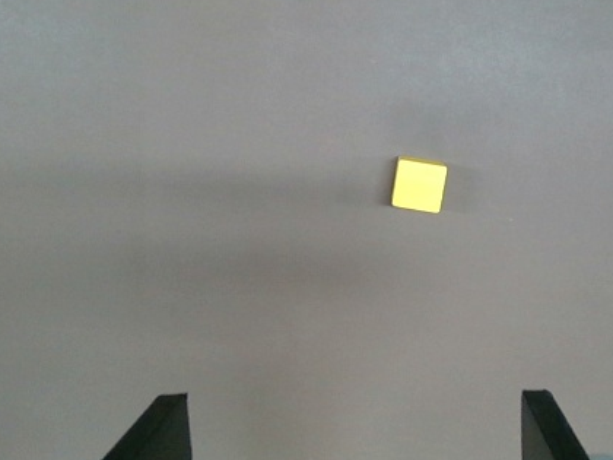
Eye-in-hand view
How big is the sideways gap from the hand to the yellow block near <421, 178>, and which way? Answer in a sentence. Lining my fingers up with the yellow block near <421, 178> takes a sideways move of 4.3 cm to the right.
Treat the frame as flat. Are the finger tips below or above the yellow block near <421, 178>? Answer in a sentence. The finger tips appear below the yellow block near <421, 178> in the frame.
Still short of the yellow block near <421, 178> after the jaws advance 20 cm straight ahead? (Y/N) Y
